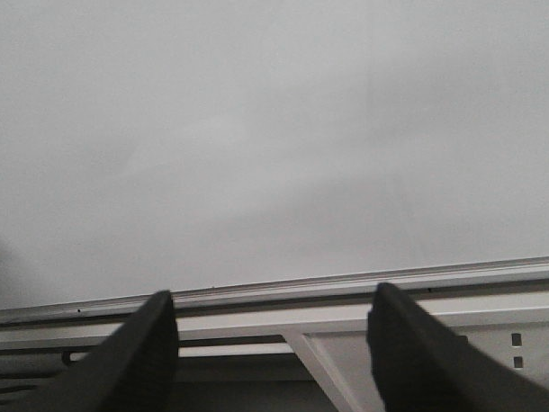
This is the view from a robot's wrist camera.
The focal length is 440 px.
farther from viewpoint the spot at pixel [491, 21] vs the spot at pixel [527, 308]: the spot at pixel [527, 308]
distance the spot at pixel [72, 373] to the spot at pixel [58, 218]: 28.7 cm
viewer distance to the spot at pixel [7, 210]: 33.5 cm
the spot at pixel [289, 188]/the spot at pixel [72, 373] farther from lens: the spot at pixel [289, 188]
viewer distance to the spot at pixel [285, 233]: 30.7 cm
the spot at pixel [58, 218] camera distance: 33.3 cm
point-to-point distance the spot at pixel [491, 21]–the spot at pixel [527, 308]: 21.2 cm
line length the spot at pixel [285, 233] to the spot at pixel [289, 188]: 4.3 cm
